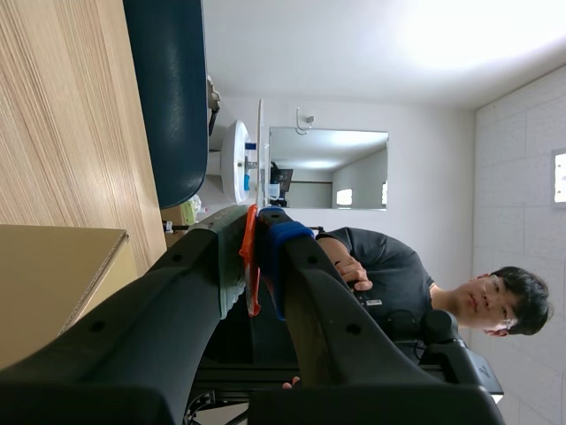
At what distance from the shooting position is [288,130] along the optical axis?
258.2 cm

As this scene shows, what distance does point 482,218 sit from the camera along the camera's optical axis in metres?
2.506

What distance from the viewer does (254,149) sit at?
2470mm

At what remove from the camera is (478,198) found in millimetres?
2556

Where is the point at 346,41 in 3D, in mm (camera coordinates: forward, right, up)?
(1773, 299, 872)

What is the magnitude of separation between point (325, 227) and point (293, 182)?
481mm

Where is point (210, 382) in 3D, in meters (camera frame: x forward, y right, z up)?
(0.813, -0.183, -0.406)

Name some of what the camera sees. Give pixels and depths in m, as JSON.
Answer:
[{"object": "person", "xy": [397, 283], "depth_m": 1.046}]

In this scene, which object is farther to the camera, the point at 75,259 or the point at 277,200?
the point at 277,200

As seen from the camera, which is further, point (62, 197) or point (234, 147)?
point (234, 147)

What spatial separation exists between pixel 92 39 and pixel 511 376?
109.06 inches

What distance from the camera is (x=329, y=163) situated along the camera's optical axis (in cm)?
284.9

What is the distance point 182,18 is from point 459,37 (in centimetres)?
164.9

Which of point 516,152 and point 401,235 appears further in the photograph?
point 401,235

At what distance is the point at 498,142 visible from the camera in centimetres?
235.8

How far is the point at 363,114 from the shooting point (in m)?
2.599

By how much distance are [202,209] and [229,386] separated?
65.02 inches

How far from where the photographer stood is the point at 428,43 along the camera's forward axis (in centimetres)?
175.2
